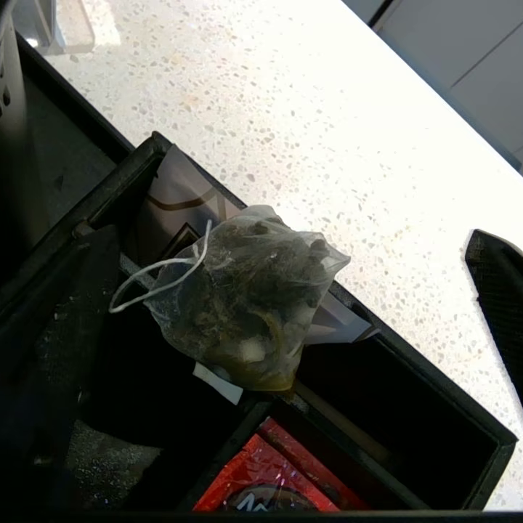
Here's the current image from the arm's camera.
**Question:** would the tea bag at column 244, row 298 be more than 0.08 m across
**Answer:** no

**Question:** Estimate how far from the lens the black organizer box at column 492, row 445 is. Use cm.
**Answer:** 16.6

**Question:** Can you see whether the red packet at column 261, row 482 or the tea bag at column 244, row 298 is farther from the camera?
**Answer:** red packet

